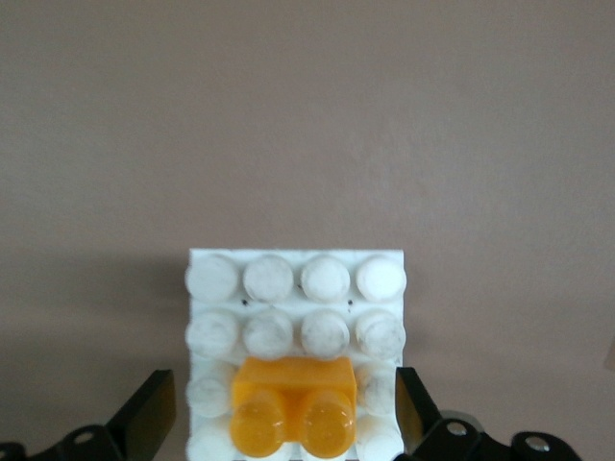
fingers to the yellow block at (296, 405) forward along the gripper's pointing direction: 0.4 inches.
